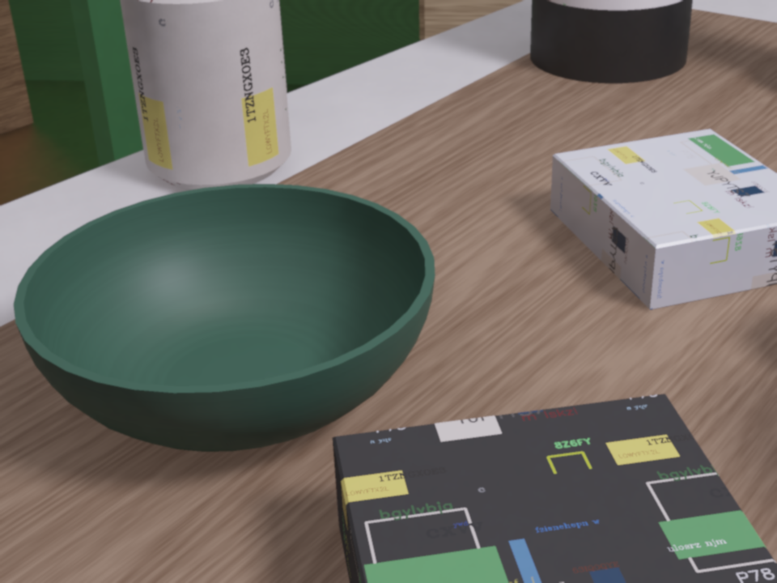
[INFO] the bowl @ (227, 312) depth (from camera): 39.9 centimeters.
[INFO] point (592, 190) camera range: 43.0 centimeters.
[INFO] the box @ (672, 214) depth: 40.9 centimeters.
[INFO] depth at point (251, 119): 48.8 centimeters.
